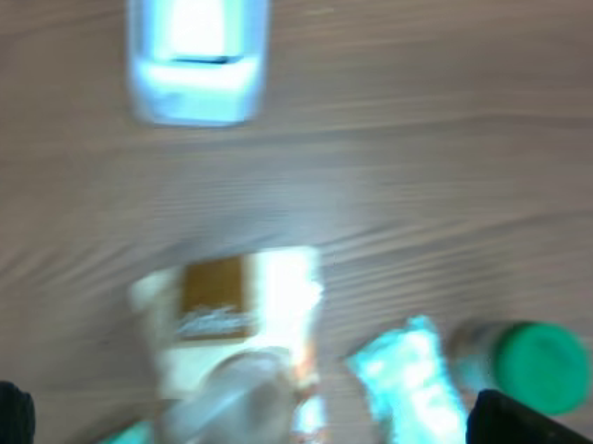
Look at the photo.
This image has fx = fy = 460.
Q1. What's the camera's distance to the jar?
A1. about 33.0 cm

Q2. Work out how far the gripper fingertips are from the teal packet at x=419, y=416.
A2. about 33.3 cm

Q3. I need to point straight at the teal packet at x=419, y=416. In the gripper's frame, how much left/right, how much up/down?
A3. 14.3 cm to the right, then 21.8 cm down

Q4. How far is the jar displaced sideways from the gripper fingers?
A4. 20.1 cm to the right

